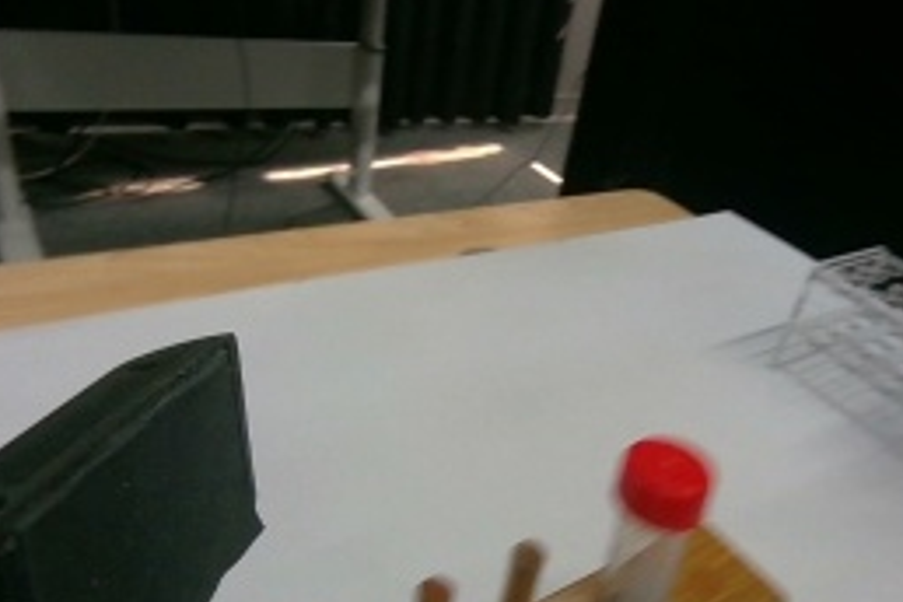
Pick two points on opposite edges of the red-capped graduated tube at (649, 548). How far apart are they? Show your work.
Actual span ≈ 1.6 cm
Endpoints: (614, 538), (681, 558)
Span in the image = √((681 - 614)² + (558 - 538)²) = 70 px
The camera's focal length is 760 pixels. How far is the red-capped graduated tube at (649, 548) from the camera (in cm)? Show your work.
Depth = focal length · actual span / span in the image = 760 · 1.6 / 70 = 17.4 cm
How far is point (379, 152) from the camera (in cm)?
226.2
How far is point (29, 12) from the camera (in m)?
1.64
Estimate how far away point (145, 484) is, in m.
0.07
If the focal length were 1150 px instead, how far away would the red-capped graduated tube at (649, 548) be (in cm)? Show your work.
Depth = focal length · actual span / span in the image = 1150 · 1.6 / 70 = 26.3 cm
